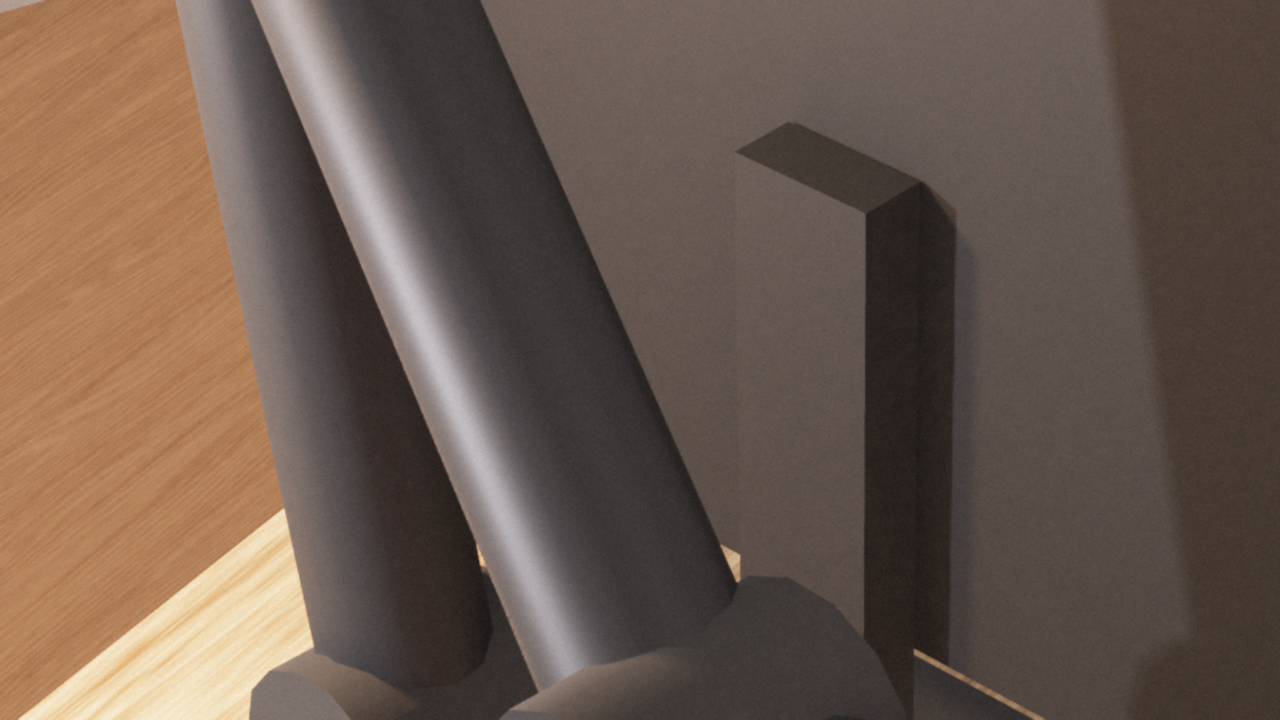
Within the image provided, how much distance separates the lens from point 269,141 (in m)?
1.280

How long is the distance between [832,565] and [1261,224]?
22.9cm

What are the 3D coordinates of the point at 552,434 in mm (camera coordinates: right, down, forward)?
(-20, 17, 1103)

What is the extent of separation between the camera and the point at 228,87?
1277mm

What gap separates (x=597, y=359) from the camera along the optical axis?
1116mm

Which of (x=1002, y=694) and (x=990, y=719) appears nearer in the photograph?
(x=1002, y=694)

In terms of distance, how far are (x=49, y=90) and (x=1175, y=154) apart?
2.481 metres

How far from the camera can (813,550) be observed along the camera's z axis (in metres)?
1.545

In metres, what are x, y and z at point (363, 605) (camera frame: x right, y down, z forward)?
(-0.078, 0.069, 1.338)

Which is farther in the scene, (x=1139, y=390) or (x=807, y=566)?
(x=807, y=566)

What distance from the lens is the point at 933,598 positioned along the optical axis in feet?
5.101

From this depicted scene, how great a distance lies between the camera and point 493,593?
1.378 metres

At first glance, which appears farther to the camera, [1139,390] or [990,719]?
[990,719]

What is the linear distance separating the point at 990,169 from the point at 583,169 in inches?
7.52

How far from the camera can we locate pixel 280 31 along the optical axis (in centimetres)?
117.1

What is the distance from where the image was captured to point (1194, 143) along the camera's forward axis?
4.533ft

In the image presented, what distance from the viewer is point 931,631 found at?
156.3 cm

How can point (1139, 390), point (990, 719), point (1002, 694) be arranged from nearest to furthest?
1. point (1139, 390)
2. point (1002, 694)
3. point (990, 719)

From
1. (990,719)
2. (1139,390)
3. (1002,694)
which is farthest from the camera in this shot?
(990,719)

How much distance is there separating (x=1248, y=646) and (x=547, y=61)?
0.313 metres

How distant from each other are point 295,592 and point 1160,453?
1.441 feet

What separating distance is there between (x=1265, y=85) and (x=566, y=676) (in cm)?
36.2

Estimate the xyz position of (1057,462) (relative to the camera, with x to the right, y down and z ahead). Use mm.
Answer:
(130, 32, 1483)
